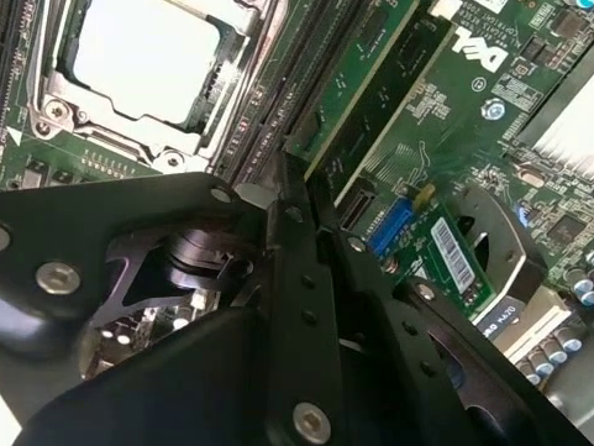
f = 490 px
**Question:** Checking: how far is the memory stick at x=361, y=83 from my camera right now? Use a full sentence.
**Answer:** Seen from the camera, the memory stick at x=361, y=83 lies at a depth of 0.155 metres.

**Question:** From this vantage point, how far off is pixel x=214, y=255? Use a full sentence.
**Answer:** In camera coordinates, pixel x=214, y=255 has a depth of 0.115 metres.

**Question:** need distance pixel x=111, y=115 to the memory stick at x=361, y=83
Use a full sentence.
**Answer:** distance from pixel x=111, y=115 to the memory stick at x=361, y=83 is roughly 0.090 metres

**Question:** From the camera, how far is pixel x=393, y=140? Use a full sentence.
**Answer:** The camera's distance to pixel x=393, y=140 comes out to 0.189 metres.

**Question:** Between pixel x=214, y=255 and pixel x=441, y=316, how far is it? Use a full sentence.
**Answer:** A string stretched from pixel x=441, y=316 to pixel x=214, y=255 would measure 0.055 metres.

